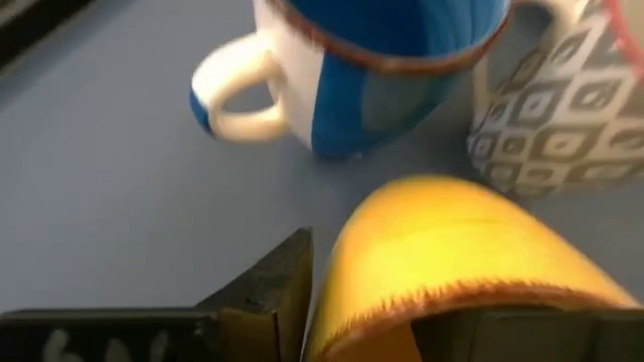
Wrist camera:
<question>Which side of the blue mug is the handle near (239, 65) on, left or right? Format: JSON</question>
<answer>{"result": "left"}</answer>
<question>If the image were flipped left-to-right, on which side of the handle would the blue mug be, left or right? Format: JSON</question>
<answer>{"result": "left"}</answer>
